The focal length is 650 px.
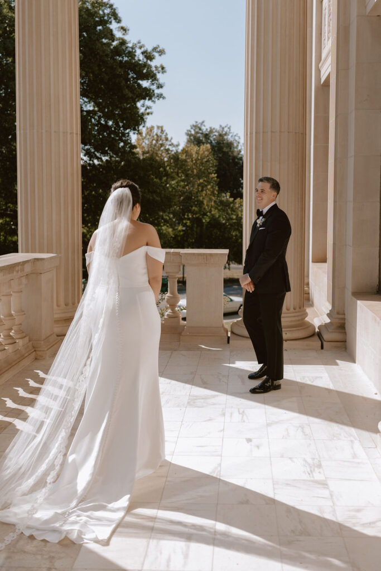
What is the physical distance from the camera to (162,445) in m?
5.44

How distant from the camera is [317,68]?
48.1ft

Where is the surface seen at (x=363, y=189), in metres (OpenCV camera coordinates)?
(2.45, -1.35, 9.23)

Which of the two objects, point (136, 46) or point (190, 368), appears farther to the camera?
point (136, 46)

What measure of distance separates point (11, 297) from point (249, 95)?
4.83 m

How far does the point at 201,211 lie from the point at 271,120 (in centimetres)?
3903

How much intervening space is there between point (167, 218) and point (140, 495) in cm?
3139

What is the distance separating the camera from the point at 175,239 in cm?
4800

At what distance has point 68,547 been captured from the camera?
4199 millimetres

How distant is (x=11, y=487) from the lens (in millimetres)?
4801

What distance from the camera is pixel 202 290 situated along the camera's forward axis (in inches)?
408

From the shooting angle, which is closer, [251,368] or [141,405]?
[141,405]

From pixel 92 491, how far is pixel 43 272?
519cm

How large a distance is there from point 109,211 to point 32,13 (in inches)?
249

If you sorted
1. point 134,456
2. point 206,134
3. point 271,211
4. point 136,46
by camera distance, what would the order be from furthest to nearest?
point 206,134, point 136,46, point 271,211, point 134,456

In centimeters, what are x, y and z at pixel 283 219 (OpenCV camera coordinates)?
(106, -75, 750)

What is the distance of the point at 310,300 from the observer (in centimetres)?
1446

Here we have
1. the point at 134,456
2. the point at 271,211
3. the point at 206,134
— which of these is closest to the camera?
the point at 134,456

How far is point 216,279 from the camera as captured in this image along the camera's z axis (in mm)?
10281

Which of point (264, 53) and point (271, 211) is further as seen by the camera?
point (264, 53)

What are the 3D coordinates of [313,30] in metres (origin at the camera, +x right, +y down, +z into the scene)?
(2.86, -5.93, 15.21)

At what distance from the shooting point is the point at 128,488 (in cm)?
477

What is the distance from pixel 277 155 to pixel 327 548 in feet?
23.1
